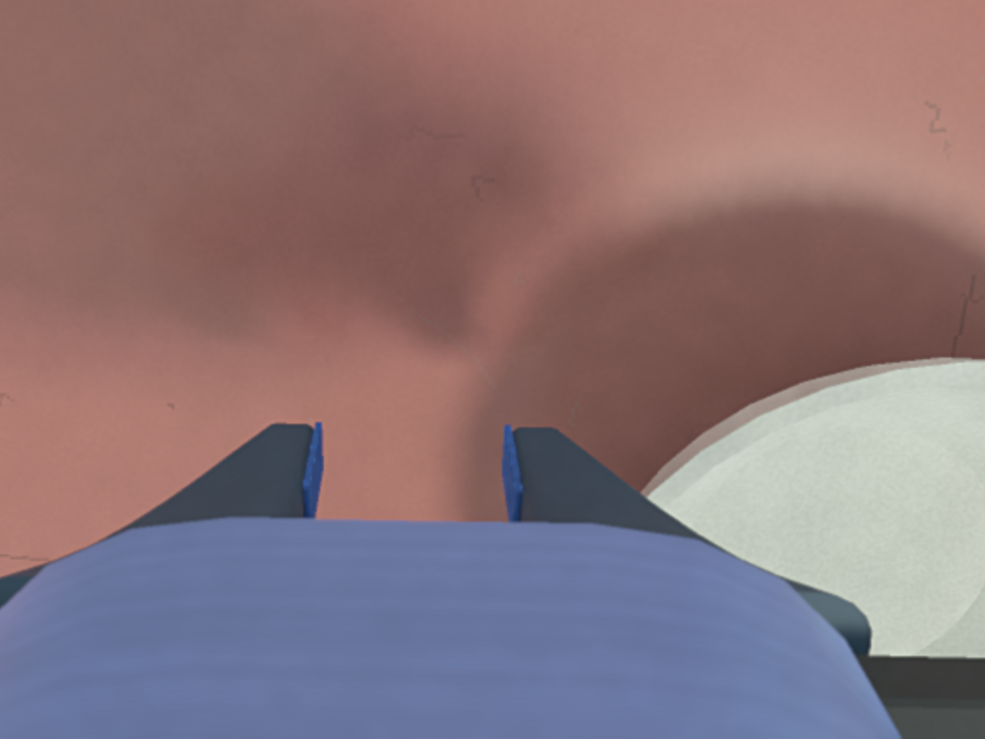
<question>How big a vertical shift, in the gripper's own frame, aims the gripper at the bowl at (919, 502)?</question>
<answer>0.018 meters down.</answer>
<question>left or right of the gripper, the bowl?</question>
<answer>Right.</answer>
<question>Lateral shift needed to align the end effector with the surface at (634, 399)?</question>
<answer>0.036 meters to the right.</answer>
